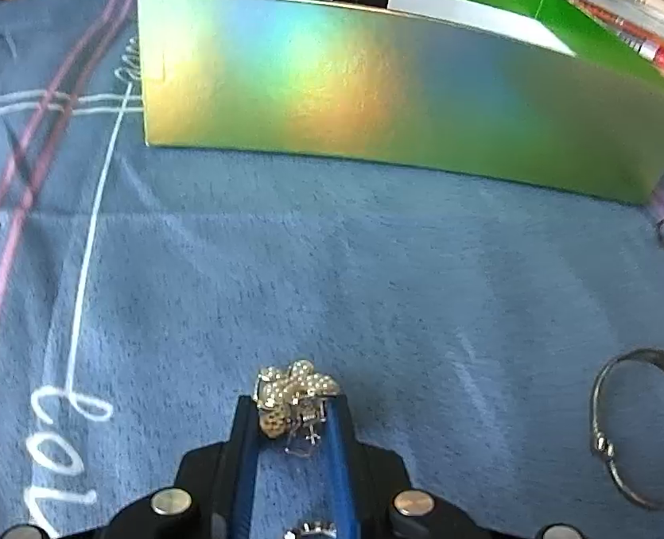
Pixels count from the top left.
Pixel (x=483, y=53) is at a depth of one hundred seventy-eight millimetres.
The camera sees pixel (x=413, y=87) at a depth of one hundred ninety millimetres.
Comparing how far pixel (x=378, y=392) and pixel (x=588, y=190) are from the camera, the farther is pixel (x=588, y=190).
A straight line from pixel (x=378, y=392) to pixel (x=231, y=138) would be one hundred twenty-five millimetres long.
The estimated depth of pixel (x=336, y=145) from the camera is two hundred ten millimetres.
